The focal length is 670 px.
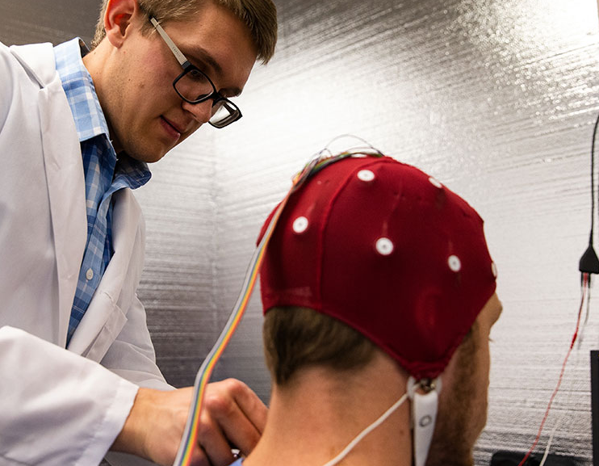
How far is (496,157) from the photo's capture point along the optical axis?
1.70 m

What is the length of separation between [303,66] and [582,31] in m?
0.99

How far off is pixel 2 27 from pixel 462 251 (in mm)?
1797

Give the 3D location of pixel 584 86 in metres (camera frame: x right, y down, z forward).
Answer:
(0.66, -0.34, 1.56)

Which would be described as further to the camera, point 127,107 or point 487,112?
point 487,112

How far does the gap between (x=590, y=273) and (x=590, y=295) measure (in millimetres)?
51

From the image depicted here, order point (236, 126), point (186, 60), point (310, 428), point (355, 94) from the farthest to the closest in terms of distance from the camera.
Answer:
point (236, 126) → point (355, 94) → point (186, 60) → point (310, 428)

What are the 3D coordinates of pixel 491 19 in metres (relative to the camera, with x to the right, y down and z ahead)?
(0.50, -0.55, 1.74)

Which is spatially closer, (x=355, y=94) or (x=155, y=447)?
(x=155, y=447)

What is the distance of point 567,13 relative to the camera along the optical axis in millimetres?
1600

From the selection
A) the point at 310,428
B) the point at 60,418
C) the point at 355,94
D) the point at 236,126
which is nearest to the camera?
the point at 310,428

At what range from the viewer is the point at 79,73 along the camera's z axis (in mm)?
1295

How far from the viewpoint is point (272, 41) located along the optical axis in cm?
134

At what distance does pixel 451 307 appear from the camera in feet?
2.32

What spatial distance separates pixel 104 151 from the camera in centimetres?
130

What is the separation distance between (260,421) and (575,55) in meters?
1.21

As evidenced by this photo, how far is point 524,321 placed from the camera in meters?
1.61

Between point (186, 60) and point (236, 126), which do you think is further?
point (236, 126)

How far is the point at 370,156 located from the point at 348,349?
0.23 m

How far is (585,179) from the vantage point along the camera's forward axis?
1533mm

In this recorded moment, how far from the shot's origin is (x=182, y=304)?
93.2 inches

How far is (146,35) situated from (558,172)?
98cm

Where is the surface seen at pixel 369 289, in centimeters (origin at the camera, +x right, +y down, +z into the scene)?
(7, 6, 68)
